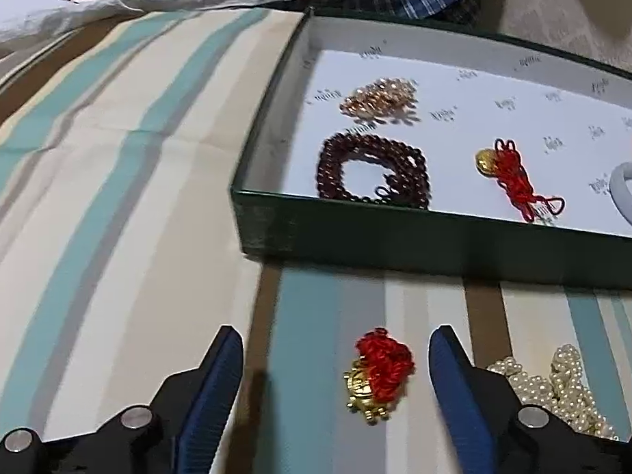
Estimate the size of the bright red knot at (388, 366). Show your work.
Physical size ≈ 2.2 cm
Edge pixels: (376, 328), (397, 391)
Size in the image = √((397 - 376)² + (391 - 328)²) = 66 px
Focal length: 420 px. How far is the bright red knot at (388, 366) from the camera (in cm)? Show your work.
Distance = focal length · physical size / size in the image = 420 · 2.2 / 66 = 14.0 cm
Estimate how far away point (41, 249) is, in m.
0.160
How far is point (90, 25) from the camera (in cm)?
36.9
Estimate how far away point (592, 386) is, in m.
0.138
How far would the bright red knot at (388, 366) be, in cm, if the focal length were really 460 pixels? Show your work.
Distance = focal length · physical size / size in the image = 460 · 2.2 / 66 = 15.3 cm
